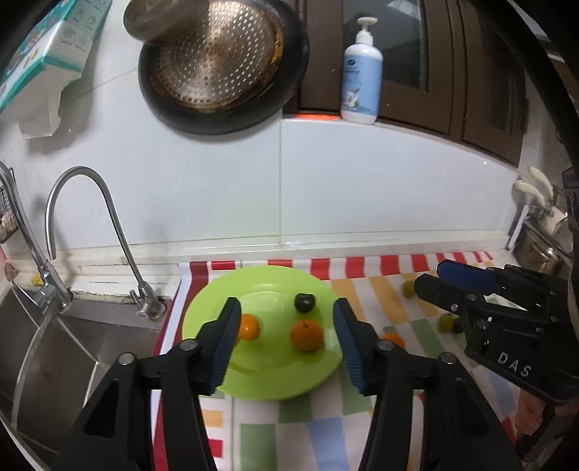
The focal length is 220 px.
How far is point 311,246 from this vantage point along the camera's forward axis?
37.6cm

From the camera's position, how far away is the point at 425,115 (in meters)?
0.321

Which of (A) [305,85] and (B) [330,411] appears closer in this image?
(B) [330,411]

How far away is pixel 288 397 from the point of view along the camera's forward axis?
19.1cm

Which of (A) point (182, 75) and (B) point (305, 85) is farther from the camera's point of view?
(B) point (305, 85)

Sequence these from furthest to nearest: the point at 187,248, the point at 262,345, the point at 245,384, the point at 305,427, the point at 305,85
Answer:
the point at 187,248, the point at 305,85, the point at 262,345, the point at 245,384, the point at 305,427

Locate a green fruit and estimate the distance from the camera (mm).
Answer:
(409, 289), 321 mm

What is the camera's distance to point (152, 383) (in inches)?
2.44

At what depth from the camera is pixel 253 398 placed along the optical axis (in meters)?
0.187

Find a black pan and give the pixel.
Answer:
(221, 69)

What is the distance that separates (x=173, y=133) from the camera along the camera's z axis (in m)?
0.253

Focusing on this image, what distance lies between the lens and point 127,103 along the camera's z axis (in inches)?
8.27

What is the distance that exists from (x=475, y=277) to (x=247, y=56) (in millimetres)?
302

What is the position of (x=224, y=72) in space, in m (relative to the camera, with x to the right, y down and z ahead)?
(-0.069, -0.194, 0.186)

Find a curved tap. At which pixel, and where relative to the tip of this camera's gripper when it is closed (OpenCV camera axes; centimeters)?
(119,232), offset (-21.3, -5.2, 9.4)

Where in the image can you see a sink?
[54, 355]

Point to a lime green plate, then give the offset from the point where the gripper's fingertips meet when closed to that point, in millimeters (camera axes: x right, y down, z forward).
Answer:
(275, 384), offset (-12, 115, 76)

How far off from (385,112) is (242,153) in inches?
10.56

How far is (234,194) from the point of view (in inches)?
12.54

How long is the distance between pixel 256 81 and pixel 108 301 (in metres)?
0.435

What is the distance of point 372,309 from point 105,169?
0.486m

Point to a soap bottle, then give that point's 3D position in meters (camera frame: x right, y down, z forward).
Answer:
(362, 73), at (0.108, -0.247, 0.233)

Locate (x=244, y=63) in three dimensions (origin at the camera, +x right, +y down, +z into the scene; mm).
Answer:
(-47, -201, 182)
